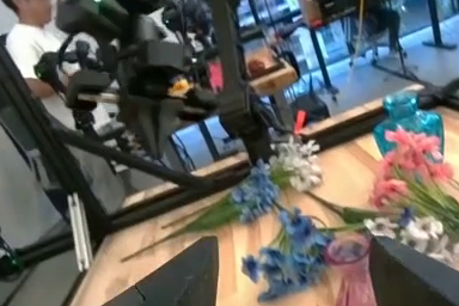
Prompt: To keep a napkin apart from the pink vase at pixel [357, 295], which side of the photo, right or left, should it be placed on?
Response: left

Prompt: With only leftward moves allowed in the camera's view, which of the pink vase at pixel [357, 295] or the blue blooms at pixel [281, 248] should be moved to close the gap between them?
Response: the pink vase

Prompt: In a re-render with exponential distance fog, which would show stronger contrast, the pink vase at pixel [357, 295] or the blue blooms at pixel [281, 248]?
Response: the pink vase

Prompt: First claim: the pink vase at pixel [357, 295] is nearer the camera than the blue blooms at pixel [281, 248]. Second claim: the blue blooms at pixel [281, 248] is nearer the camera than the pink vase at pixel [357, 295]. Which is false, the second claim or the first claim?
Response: the second claim

